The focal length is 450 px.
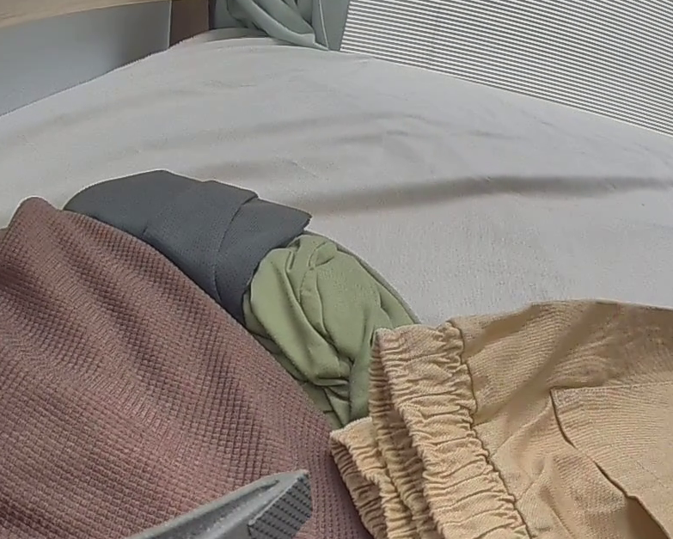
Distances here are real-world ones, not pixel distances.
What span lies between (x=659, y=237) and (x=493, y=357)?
0.352 metres

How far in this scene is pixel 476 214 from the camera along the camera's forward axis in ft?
1.276

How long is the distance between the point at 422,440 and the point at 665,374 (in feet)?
0.529

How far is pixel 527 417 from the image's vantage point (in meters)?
0.168

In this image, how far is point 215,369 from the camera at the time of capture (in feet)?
0.610

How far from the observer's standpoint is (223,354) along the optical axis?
0.633 feet

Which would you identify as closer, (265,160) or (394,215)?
(394,215)

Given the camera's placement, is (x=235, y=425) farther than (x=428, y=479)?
Yes

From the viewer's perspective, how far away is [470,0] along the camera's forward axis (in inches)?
37.95

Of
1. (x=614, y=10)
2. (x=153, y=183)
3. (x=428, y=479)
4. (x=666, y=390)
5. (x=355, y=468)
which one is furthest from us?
(x=614, y=10)

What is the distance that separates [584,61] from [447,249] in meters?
0.993

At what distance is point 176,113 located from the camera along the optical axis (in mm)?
527

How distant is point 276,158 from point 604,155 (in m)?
0.519

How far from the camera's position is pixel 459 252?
338 mm

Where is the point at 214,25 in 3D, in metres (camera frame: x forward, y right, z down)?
(1.011, -0.320, -0.558)

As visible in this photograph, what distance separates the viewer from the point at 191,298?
0.211m

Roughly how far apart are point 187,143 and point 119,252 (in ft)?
0.864

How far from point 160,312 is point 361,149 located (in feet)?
1.119

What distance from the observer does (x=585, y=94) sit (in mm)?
1015

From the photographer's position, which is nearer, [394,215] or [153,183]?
[153,183]

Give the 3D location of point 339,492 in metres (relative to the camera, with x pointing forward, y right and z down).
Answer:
(0.157, -0.003, 0.080)

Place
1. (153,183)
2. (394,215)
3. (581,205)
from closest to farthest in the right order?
1. (153,183)
2. (394,215)
3. (581,205)

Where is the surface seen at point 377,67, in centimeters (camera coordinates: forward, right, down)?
(91.8, 6.9, -43.3)
